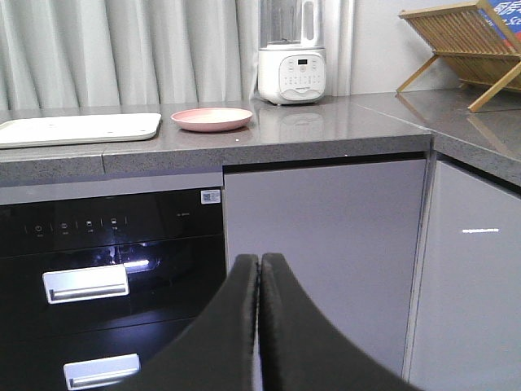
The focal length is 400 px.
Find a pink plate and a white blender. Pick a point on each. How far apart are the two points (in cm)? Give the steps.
Pink plate: at (216, 122), depth ≈ 89.6 cm
White blender: at (291, 52), depth ≈ 119.2 cm
Offset in the image plane ≈ 31.5 cm
Depth offset = 119.2 - 89.6 = 29.6 cm
Straight-line distance = √(offset in the image plane² + depth offset²) = √(31.5² + 29.6²) = 43.2 cm
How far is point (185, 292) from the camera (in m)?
0.91
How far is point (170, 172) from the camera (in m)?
0.81
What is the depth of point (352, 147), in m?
0.85
